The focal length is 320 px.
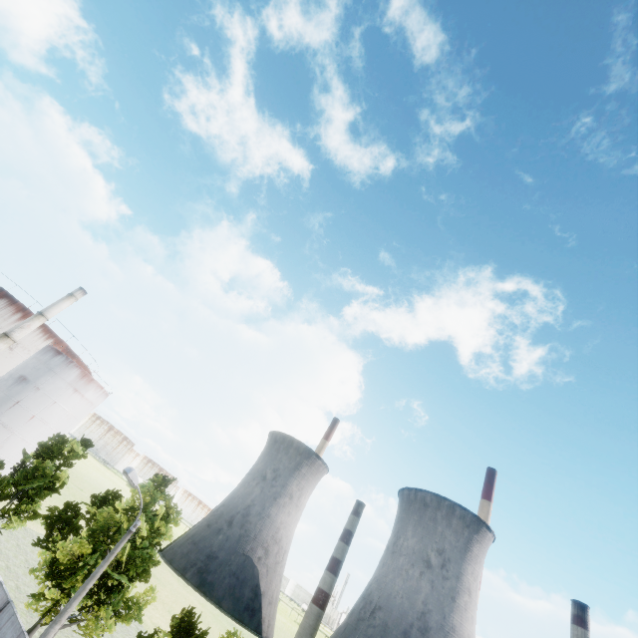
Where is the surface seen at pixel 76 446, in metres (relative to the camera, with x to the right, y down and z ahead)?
(-19.52, 10.22, 25.66)

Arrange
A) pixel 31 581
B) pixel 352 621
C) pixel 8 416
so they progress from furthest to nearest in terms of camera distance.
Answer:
pixel 352 621
pixel 8 416
pixel 31 581

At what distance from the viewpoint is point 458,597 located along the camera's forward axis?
67188 mm

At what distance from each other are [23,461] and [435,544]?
80.6 m

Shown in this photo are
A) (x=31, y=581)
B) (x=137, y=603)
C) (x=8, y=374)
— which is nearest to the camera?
(x=137, y=603)

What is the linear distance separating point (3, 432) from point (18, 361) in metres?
37.5

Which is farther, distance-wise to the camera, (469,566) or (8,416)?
(469,566)

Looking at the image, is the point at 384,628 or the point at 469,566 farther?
the point at 469,566

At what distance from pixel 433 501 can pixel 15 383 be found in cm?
8762

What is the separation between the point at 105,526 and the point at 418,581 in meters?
76.2

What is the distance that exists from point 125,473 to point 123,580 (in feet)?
21.5

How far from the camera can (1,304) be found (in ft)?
235

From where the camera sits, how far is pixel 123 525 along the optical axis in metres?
17.4

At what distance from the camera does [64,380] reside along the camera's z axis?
50000mm

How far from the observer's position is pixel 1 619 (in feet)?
46.1

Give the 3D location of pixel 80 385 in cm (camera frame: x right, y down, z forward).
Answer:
(-3843, 1067, 5134)

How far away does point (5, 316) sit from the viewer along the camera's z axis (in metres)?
71.5

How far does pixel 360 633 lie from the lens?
64.2 m

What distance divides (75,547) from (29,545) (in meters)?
29.5

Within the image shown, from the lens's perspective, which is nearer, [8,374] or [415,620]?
[8,374]

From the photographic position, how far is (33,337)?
74375mm

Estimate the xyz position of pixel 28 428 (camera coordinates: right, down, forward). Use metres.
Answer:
(-42.39, 15.92, 46.53)

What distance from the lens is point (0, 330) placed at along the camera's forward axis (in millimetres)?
70562
